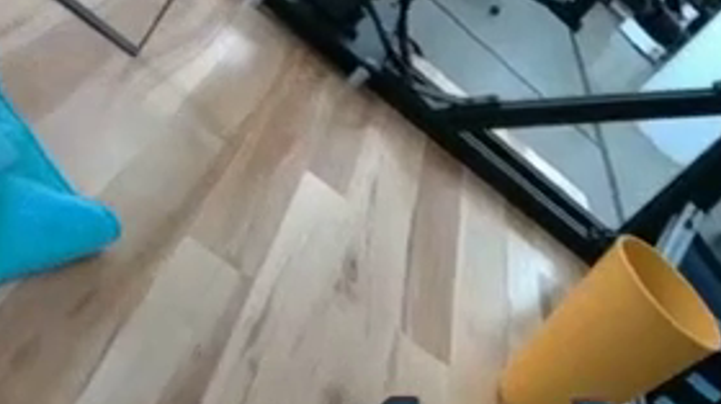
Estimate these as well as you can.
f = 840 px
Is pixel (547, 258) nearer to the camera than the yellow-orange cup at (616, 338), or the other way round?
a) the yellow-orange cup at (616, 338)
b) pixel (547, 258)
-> a
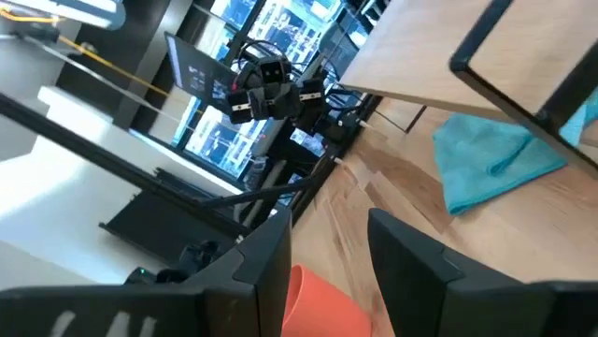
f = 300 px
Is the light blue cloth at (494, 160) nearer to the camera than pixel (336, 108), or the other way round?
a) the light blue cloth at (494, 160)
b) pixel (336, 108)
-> a
